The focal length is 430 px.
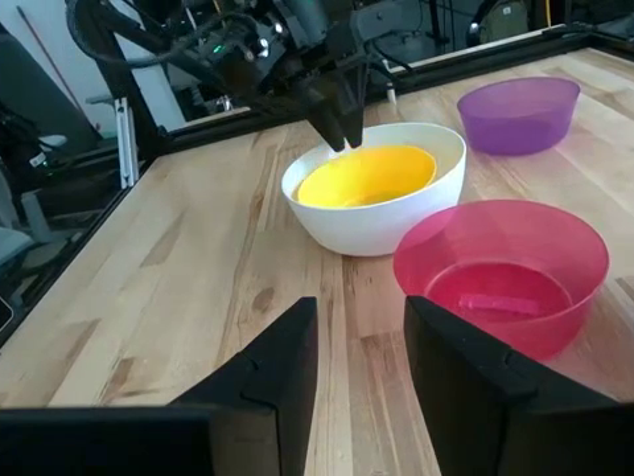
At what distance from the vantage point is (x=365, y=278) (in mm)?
332

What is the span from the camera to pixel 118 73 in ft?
2.194

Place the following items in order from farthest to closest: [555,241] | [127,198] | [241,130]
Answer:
[241,130], [127,198], [555,241]

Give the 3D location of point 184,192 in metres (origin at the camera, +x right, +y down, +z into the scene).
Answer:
(-0.179, -0.061, 0.582)

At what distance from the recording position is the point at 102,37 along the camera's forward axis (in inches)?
25.33

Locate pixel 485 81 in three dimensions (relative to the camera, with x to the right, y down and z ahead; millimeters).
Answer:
(259, -240, 652)

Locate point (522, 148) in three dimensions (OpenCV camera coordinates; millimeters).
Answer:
(204, -88, 420)

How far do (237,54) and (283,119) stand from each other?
0.390 meters

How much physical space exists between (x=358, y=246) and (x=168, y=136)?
0.529 m

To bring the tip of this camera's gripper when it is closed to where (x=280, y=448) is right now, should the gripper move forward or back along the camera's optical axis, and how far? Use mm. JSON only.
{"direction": "back", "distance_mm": 50}

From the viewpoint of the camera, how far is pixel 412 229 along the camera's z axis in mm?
289

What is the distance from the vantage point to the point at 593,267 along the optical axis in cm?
23.9

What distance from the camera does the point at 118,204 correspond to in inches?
23.86

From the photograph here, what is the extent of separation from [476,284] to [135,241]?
0.375m

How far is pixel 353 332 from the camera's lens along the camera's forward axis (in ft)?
0.946

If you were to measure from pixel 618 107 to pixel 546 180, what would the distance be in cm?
17.5

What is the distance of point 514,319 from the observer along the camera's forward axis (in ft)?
0.852

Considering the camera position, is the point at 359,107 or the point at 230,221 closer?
the point at 359,107

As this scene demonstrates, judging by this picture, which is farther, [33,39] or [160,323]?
[33,39]

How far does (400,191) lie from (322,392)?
219 mm

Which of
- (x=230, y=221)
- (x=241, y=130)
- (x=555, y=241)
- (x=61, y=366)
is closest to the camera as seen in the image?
(x=555, y=241)

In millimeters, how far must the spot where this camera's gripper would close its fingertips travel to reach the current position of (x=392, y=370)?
160

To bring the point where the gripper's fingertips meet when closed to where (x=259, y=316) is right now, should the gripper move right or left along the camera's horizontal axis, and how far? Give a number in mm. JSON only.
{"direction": "left", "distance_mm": 56}

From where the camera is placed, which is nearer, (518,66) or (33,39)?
(518,66)

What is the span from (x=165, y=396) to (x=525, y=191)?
0.331 metres

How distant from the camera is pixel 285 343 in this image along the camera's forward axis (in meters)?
0.077

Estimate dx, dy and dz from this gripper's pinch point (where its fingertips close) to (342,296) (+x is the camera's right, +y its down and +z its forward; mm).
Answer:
(7, 25, 212)
